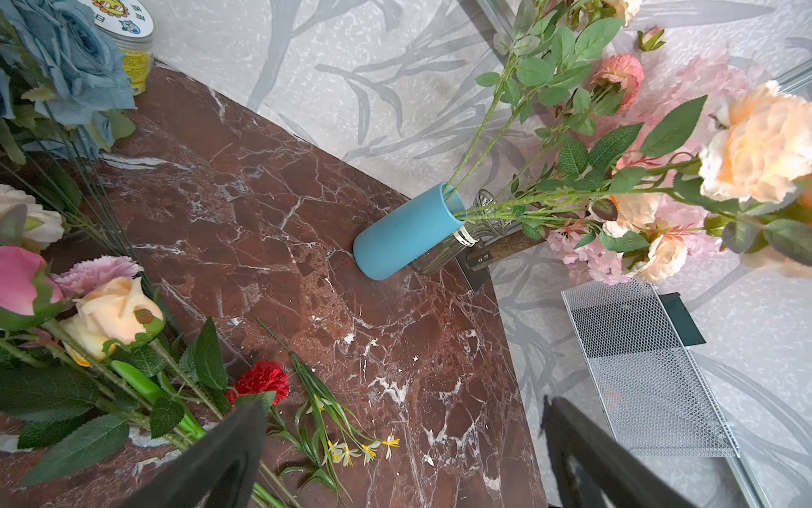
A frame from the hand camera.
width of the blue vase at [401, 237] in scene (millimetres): 84
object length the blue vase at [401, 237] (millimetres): 219
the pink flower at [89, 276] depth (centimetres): 24.6
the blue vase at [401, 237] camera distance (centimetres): 47.6
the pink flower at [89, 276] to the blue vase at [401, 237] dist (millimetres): 357
